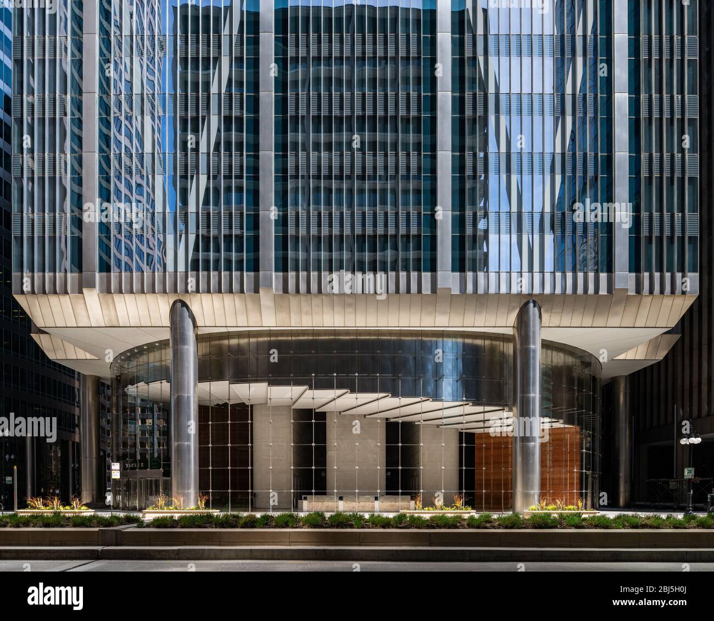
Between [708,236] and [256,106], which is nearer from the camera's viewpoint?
[256,106]

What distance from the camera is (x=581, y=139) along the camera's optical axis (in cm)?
3819

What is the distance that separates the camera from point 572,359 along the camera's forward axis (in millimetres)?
43594

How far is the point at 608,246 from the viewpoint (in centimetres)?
3791

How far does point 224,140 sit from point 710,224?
35.2 metres

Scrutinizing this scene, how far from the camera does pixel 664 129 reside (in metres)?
38.3

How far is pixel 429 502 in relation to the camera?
39.7 metres

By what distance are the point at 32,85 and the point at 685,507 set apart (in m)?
47.9

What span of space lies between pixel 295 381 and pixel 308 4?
18841mm

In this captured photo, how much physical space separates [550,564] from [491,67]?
26178mm

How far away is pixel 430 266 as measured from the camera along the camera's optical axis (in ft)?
123

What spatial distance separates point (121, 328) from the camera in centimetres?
3944

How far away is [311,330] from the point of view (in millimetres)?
39625

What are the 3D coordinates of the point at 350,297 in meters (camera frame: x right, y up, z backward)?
(-0.31, 0.63, -37.66)

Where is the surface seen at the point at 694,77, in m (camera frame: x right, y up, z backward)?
(16.73, 11.53, -38.25)

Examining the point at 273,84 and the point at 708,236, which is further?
the point at 708,236

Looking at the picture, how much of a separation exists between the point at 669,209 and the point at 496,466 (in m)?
15.6

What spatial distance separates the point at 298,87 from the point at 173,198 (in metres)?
8.26

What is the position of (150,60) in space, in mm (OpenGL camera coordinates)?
(-10149, 12284, -37969)

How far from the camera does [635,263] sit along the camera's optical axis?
1491 inches
